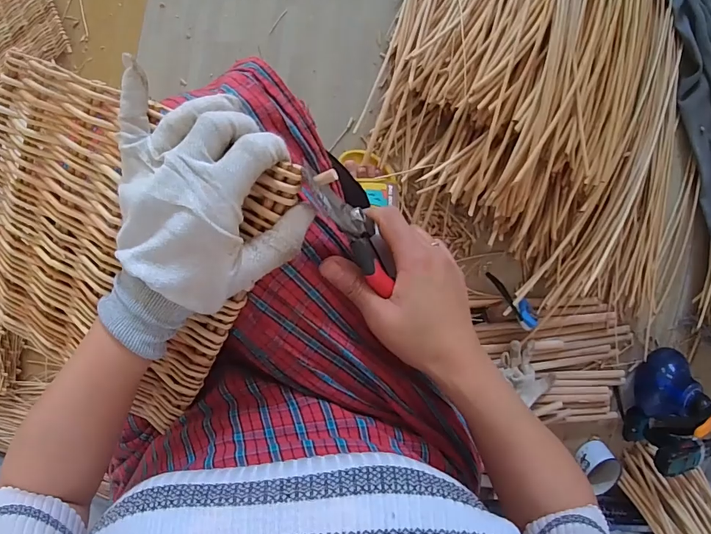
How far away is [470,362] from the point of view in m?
0.33

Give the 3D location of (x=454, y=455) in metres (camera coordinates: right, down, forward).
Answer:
(0.100, 0.172, 0.393)

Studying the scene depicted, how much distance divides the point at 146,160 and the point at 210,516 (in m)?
0.21

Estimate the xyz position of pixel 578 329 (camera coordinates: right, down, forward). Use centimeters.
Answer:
(44.3, 11.1, 80.4)

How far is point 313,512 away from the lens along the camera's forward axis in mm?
219

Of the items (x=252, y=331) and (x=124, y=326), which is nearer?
(x=124, y=326)

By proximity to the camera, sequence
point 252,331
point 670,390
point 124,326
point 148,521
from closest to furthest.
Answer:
point 148,521
point 124,326
point 252,331
point 670,390

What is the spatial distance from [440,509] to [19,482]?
1.024 ft

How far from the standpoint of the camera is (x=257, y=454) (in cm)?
32.4

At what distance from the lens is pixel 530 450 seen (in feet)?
1.09

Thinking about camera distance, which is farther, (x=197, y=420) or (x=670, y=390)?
(x=670, y=390)

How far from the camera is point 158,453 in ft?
1.20

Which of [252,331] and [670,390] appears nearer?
[252,331]

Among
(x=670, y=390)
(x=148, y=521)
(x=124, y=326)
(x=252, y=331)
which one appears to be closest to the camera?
(x=148, y=521)

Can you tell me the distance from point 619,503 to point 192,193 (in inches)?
43.62

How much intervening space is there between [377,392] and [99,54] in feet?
2.68

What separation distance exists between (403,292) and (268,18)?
24.53 inches

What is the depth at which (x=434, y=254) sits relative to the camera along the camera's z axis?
0.34 meters

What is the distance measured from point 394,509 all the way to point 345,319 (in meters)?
0.16

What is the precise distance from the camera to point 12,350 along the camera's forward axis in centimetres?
78.3

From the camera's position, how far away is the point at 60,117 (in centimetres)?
27.6

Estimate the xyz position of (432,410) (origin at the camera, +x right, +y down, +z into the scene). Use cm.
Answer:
(7.2, 12.5, 38.8)

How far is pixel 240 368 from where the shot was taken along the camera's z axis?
0.38 metres
